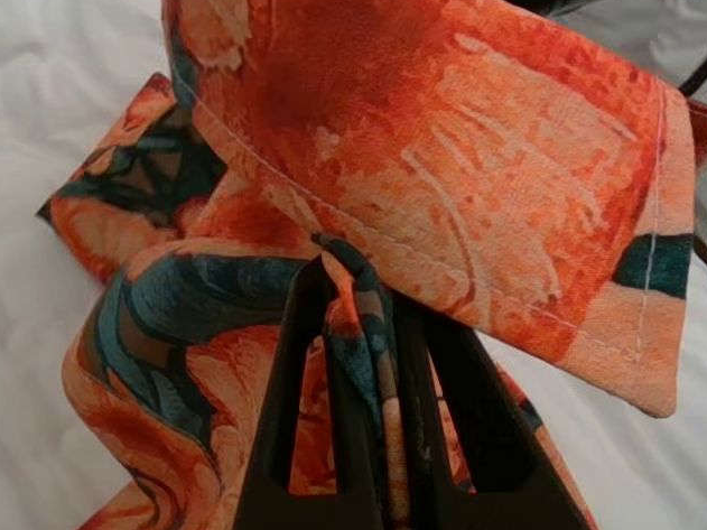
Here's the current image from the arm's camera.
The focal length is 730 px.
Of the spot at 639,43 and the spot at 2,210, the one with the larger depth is the spot at 639,43.
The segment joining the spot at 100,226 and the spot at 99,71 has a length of 17.6cm.
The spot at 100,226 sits 38.7cm from the camera.
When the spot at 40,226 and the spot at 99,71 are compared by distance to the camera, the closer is the spot at 40,226.
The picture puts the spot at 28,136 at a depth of 45.6cm.
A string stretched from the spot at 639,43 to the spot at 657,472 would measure 70.2cm.
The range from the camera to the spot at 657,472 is 54.1cm.
